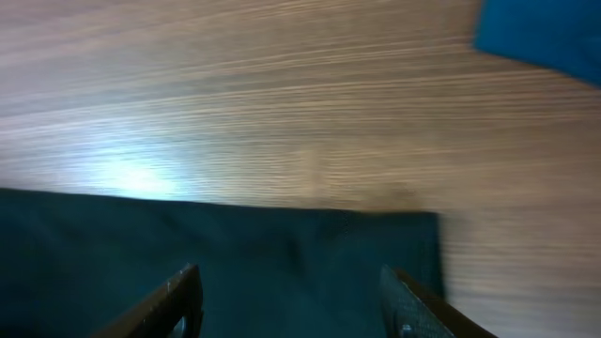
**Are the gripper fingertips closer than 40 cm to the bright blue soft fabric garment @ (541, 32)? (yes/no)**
Yes

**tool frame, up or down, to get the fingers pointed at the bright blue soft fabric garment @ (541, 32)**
Up

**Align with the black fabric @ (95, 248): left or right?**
Left

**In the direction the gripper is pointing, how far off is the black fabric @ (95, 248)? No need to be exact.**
12 cm

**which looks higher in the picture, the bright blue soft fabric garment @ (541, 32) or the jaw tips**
The bright blue soft fabric garment @ (541, 32)

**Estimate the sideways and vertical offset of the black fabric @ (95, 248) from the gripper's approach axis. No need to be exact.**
16 cm left / 9 cm down

